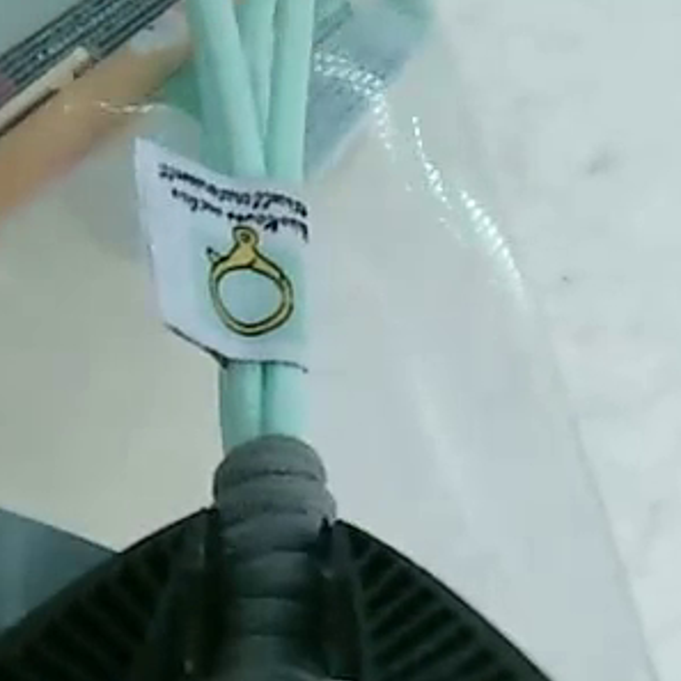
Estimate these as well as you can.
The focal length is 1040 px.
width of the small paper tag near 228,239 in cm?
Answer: 2.3 cm.
